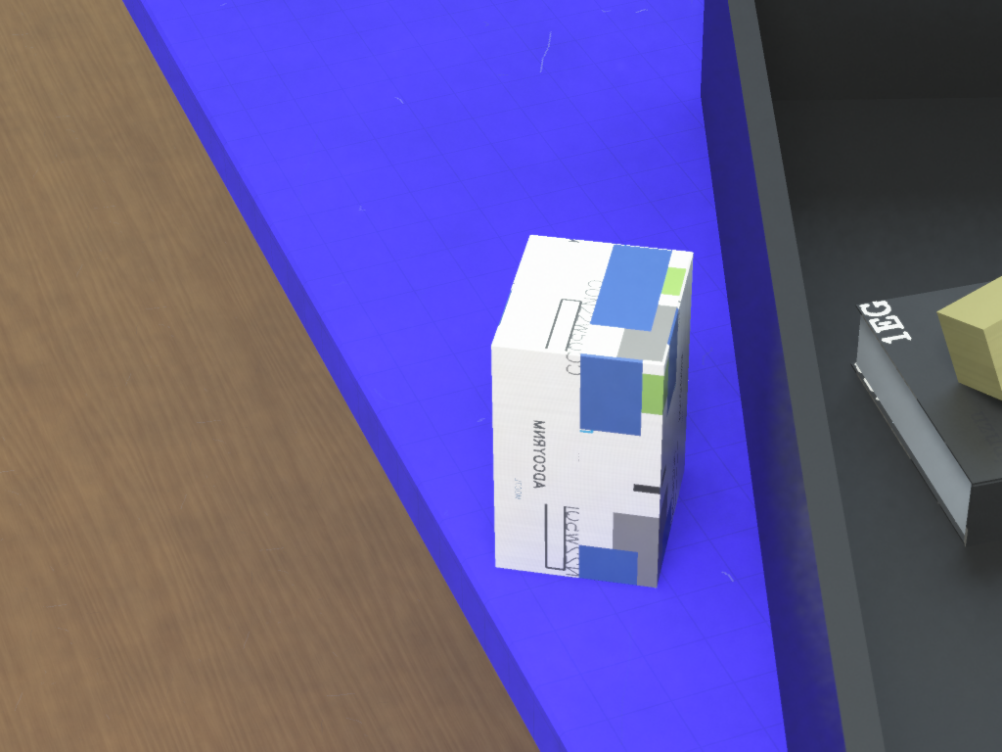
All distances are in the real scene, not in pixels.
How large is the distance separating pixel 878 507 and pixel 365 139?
0.37 m

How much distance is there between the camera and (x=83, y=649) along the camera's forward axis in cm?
221.7

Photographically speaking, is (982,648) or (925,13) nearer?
(982,648)

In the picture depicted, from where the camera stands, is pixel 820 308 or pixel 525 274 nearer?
pixel 525 274

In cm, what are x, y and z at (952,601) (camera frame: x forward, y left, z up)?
(100.0, -17.7, -8.8)

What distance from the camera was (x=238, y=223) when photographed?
2.74m

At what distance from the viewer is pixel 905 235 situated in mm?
1201

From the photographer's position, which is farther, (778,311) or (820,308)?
(820,308)

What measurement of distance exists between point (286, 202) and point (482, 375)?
0.17 meters

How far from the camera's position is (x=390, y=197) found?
4.062 feet

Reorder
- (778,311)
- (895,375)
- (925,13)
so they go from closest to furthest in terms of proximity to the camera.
1. (778,311)
2. (895,375)
3. (925,13)

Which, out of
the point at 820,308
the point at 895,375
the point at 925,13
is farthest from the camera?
the point at 925,13

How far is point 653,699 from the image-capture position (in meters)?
0.96

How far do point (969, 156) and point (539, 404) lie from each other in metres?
0.38

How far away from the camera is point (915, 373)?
3.489 feet

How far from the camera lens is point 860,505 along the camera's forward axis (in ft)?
3.43

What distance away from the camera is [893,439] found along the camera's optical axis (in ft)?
3.55

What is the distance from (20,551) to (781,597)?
1.47 meters

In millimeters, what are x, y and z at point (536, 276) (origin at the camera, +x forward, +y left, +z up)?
(989, -14, 38)

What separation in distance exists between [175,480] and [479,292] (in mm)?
1267

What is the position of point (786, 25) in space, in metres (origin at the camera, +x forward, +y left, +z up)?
(1.273, -0.142, 0.174)

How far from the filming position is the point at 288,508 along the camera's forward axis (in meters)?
2.36

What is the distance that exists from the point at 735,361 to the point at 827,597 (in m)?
0.31
